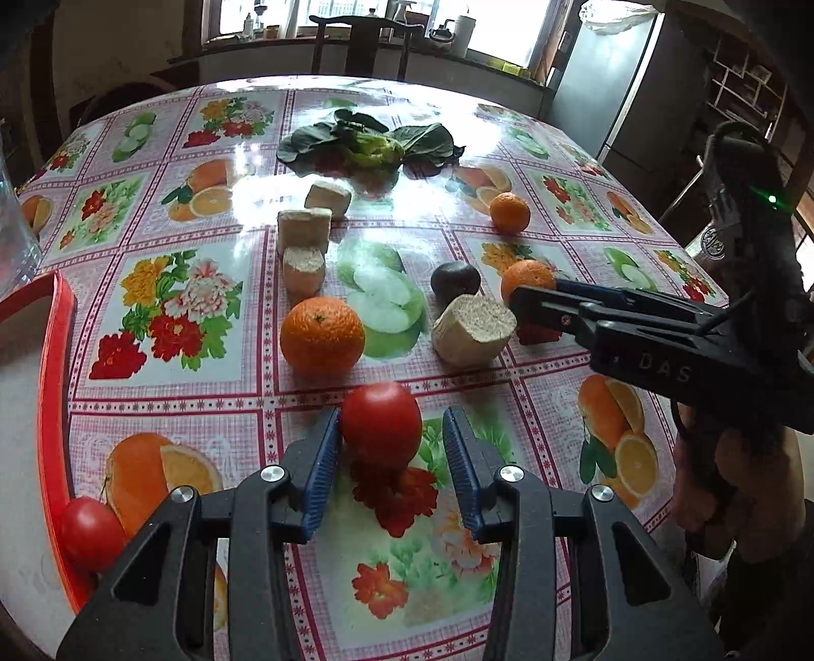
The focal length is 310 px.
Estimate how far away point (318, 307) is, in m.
0.125
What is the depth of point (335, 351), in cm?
12.2
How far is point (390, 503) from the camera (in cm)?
11.3
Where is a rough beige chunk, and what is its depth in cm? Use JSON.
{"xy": [476, 327], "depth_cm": 13.8}
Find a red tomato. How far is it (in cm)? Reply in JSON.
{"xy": [380, 418], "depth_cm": 10.7}
